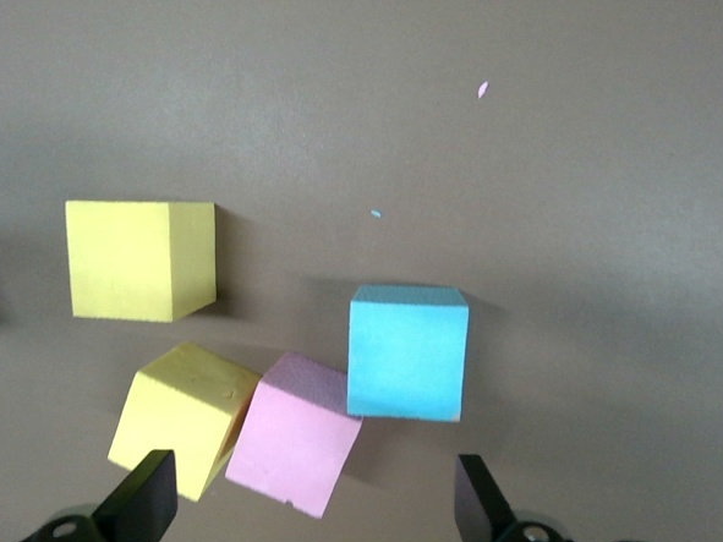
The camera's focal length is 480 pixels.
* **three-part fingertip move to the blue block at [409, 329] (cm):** right by 4.2, up by 4.0, forward by 7.9
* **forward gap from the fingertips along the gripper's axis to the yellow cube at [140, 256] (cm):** 9.3
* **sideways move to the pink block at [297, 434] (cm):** left by 1.6
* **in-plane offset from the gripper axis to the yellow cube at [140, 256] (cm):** left by 9.9, up by 7.7
